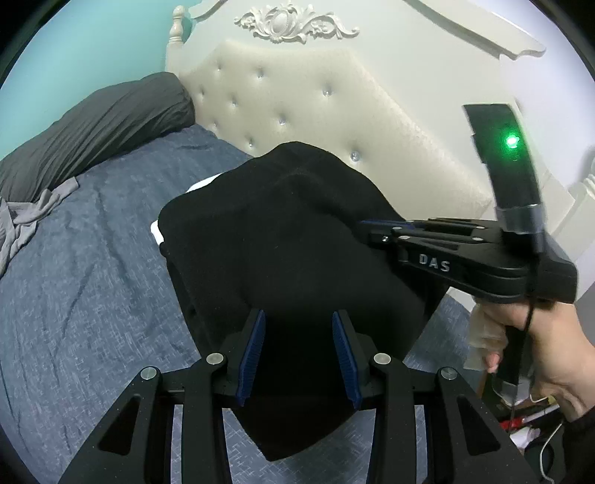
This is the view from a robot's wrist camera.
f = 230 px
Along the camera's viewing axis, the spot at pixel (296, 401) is 5 inches out.
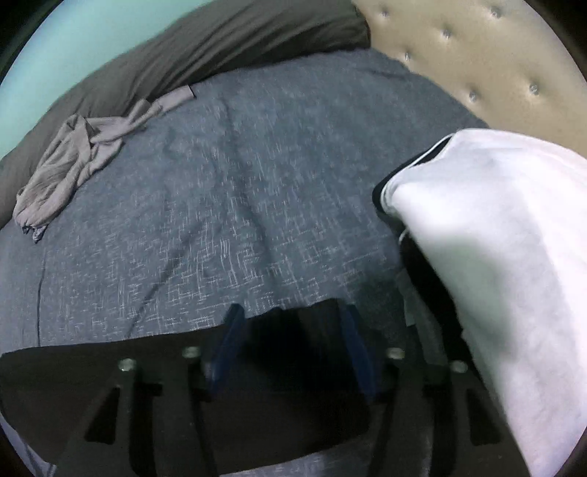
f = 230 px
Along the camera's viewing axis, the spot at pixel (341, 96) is 12 inches out.
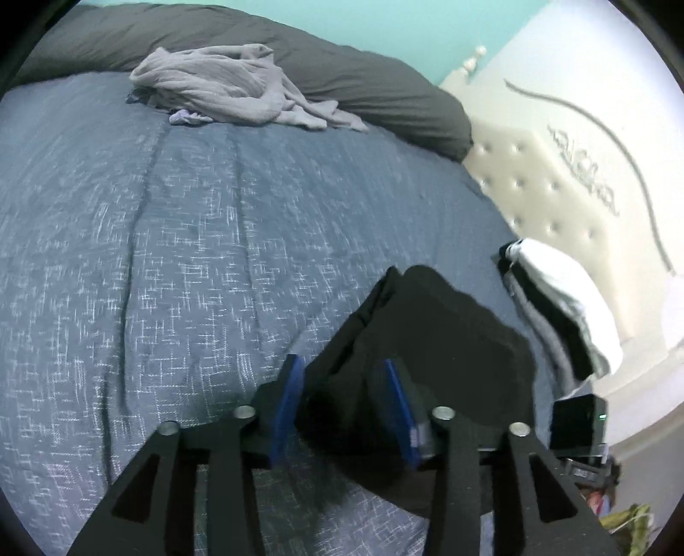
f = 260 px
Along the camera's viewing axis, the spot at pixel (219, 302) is 8 inches out.
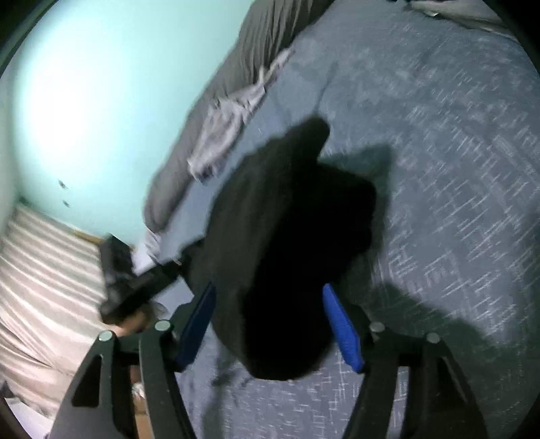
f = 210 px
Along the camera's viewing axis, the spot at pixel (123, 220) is 61 inches out.
